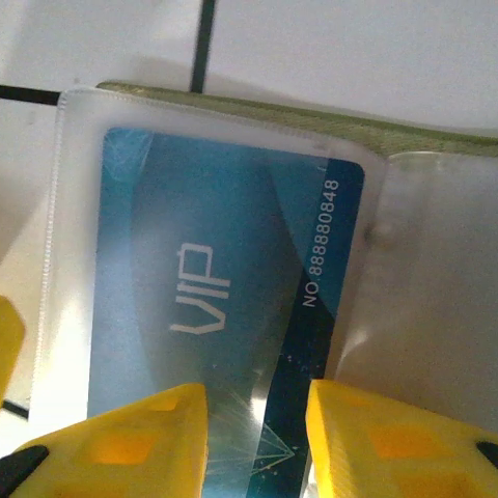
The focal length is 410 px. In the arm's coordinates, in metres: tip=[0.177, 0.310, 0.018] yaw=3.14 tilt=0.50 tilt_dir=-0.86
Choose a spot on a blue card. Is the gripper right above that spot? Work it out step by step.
Blue card: pixel (210, 301)
Going straight down, the gripper lands at: (259, 403)
Error right in the image ≈ -0.010 m
Error up in the image ≈ 0.024 m
Image right, in the arm's axes = (cos(yaw), sin(yaw)) = (cos(3.14), sin(3.14)) = (-1.000, 0.002)
Image up, in the arm's axes = (-sin(yaw), cos(yaw)) = (-0.002, -1.000)
Move = error right · image right + error up · image up = -0.010 · (-1.000, 0.002) + 0.024 · (-0.002, -1.000) = (0.010, -0.024) m
New position = tip + move = (0.177, 0.310) + (0.010, -0.024) = (0.187, 0.286) m
Distance to move = √(0.010² + (-0.024)²) = 0.026 m
Lined up (within 0.02 m)? 0.026 ≥ 0.02, so no
